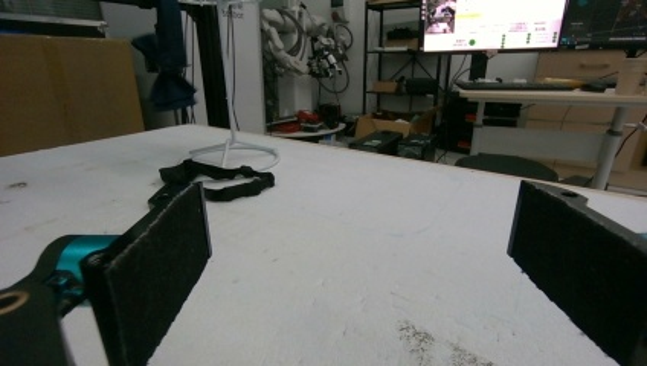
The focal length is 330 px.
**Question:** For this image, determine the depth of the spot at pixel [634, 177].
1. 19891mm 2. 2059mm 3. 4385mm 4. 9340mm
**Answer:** 2.

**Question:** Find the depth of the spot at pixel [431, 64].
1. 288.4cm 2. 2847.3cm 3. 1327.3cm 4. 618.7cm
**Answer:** 1.

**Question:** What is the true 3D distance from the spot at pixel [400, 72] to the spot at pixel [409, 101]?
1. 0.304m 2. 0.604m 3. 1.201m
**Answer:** 1.

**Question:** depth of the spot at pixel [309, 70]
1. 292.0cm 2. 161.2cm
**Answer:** 1.

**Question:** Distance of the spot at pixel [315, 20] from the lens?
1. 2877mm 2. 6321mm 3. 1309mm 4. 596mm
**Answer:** 1.

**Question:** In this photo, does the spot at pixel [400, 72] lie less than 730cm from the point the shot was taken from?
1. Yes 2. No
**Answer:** 1.

